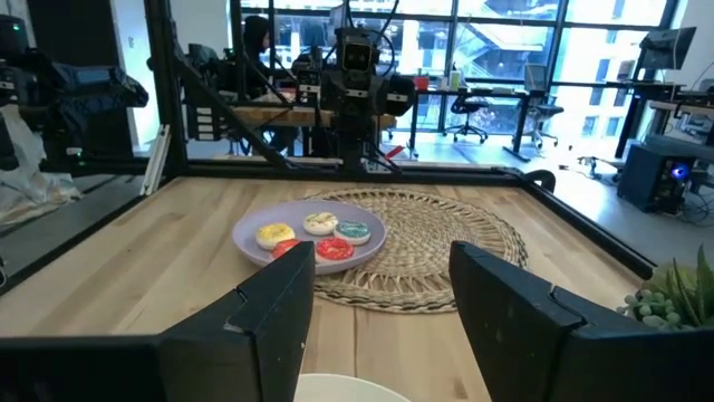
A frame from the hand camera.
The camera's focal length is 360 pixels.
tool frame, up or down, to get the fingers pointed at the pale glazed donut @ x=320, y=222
down
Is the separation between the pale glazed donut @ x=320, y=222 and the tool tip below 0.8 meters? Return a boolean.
true
